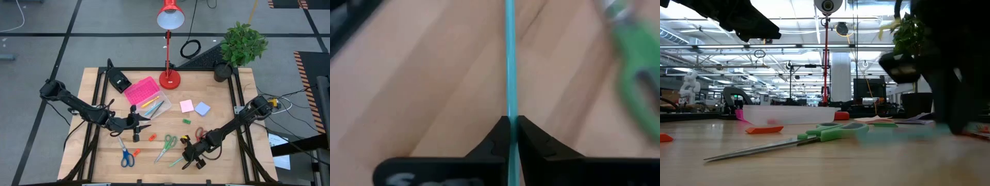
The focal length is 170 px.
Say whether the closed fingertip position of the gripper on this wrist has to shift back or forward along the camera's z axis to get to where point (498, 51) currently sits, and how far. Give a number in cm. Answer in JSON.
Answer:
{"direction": "forward", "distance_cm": 2.0}

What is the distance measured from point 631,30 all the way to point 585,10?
1.52 inches

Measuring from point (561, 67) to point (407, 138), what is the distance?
123 mm

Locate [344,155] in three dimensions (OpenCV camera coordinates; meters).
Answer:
(-0.103, 0.042, 0.112)

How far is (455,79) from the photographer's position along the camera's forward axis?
0.407 ft

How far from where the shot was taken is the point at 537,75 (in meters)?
0.126

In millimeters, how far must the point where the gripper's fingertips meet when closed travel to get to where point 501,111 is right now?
13

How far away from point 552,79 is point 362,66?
144 mm

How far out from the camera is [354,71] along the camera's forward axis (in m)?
0.124

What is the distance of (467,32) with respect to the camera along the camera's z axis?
132 mm

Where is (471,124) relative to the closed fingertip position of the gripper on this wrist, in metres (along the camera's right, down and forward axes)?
(-0.028, 0.003, 0.008)

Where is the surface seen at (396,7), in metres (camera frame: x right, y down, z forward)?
(-0.082, -0.071, 0.136)

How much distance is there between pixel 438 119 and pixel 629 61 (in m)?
0.145

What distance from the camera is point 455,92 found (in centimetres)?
12.2

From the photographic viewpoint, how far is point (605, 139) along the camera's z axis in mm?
117

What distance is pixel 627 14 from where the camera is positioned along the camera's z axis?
0.434 feet

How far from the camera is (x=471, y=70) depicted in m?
0.126

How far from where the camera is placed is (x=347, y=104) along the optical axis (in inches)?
4.69

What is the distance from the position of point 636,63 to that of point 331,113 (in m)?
0.222

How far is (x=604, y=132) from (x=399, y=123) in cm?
14.5

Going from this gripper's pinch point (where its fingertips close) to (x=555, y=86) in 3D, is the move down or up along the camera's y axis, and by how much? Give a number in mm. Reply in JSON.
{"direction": "up", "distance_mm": 24}

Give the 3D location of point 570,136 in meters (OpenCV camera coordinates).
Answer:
(0.052, 0.030, 0.117)
